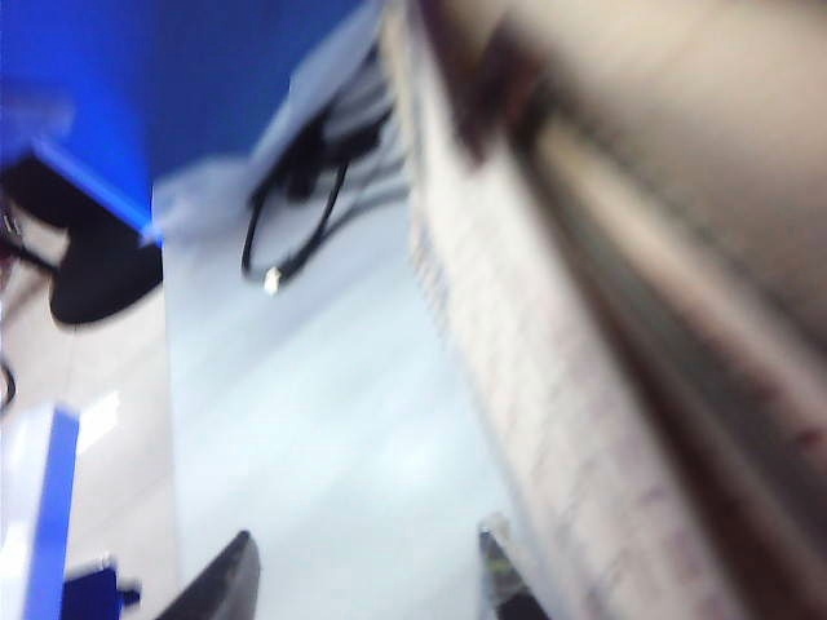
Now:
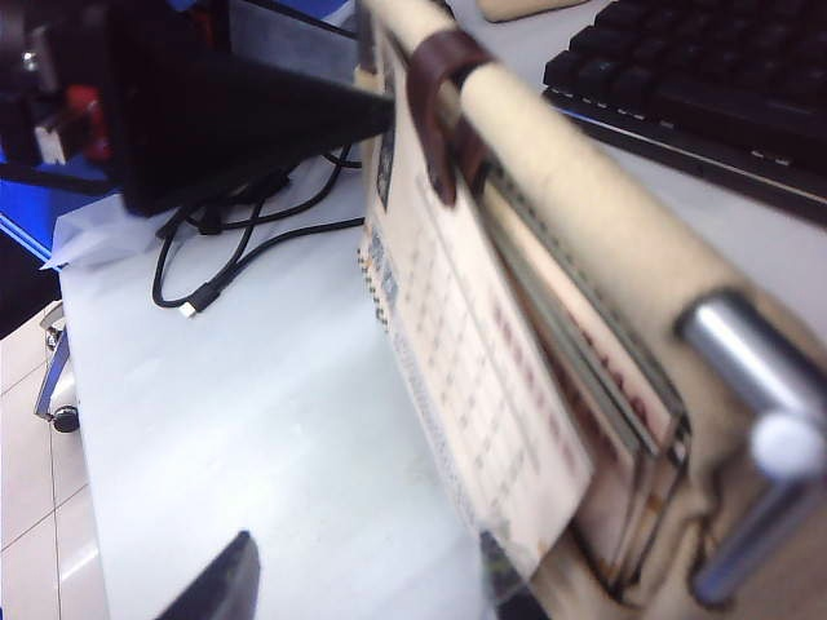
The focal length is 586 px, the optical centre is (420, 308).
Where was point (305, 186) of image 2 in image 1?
[395, 144]
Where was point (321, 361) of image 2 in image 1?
[401, 346]
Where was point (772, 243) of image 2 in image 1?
out of view
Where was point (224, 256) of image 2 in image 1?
[309, 225]
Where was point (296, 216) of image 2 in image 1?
[382, 179]
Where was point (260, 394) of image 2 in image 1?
[337, 381]
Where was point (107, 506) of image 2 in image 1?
[187, 491]
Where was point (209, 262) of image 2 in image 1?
[295, 233]
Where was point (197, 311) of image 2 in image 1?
[280, 289]
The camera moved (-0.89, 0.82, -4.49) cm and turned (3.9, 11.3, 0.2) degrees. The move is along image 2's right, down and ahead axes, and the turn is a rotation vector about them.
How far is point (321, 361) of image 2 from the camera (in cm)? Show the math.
Same point in image 1: (401, 346)
Lens distortion: small
With the camera's turn undone = (401, 346) rotated by (-3.9, -11.3, -0.2) degrees = (283, 388)
Shift in x = 283 − 321 = -38 px
Pixels from centre = 283 − 420 = -137 px
Depth = (focal length × move right − pixels from centre × move ahead) ÷ shift = (586 × (-0.89) − (-137) × (-4.49)) ÷ (-38) = (-521.54 − 615.13) ÷ (-38) = -1136.67 ÷ (-38) = 29.9 cm
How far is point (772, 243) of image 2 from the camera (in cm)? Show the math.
Same point in image 1: out of view, so can't triangulate
Depth by eye ≈ 23.2 cm
